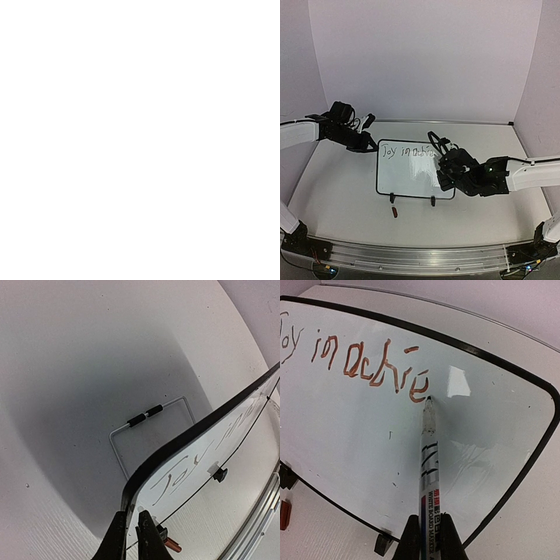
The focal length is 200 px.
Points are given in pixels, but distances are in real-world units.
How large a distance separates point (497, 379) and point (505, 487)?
85 millimetres

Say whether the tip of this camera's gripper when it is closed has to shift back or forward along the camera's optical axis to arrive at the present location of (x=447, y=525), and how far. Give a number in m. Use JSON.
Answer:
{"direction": "back", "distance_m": 0.018}

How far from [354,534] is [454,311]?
0.523m

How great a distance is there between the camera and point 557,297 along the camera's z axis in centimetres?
34.8

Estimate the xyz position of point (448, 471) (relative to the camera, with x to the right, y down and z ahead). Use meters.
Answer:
(0.022, 0.040, 0.154)

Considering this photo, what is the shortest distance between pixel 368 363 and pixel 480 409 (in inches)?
3.57

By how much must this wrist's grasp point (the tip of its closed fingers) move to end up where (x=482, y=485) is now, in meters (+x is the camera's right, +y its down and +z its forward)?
(0.042, 0.001, 0.055)

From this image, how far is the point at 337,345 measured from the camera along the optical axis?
0.152 metres

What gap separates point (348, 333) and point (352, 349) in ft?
0.046

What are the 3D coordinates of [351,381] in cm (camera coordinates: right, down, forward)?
(-5.7, -3.2, 15.8)

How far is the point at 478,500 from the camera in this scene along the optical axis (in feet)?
0.506

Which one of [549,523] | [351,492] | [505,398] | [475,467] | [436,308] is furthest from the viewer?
[436,308]

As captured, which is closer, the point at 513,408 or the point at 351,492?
the point at 513,408

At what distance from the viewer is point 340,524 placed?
0.225 metres

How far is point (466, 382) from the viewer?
0.129 m

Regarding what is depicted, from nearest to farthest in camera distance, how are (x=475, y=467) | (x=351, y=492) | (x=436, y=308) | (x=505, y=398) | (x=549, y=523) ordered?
(x=505, y=398)
(x=475, y=467)
(x=351, y=492)
(x=549, y=523)
(x=436, y=308)

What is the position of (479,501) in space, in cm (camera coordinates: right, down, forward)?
(4.9, 6.9, 15.4)

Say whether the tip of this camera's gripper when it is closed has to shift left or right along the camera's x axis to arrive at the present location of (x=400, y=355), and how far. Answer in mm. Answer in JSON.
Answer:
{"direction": "left", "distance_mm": 21}

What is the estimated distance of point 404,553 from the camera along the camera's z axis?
0.205ft

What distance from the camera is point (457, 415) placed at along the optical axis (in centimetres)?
13.8

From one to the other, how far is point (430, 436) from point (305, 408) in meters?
0.144

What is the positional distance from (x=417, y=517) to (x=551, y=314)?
1.832 ft

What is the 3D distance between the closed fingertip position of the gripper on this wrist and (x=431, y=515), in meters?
0.013

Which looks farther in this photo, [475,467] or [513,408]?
[475,467]

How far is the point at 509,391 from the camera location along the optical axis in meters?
0.122

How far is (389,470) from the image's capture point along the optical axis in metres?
0.172

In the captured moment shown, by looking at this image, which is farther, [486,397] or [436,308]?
[436,308]
